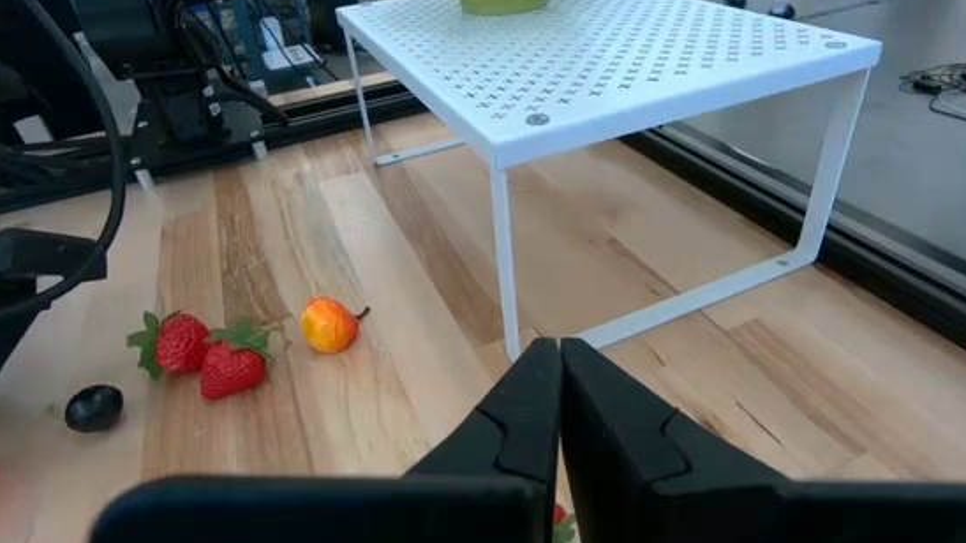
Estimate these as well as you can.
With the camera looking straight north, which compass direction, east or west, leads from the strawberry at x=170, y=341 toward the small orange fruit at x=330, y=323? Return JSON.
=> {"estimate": "east"}
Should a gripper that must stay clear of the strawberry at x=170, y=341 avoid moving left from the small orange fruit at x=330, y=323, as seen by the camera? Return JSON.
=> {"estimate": "yes"}
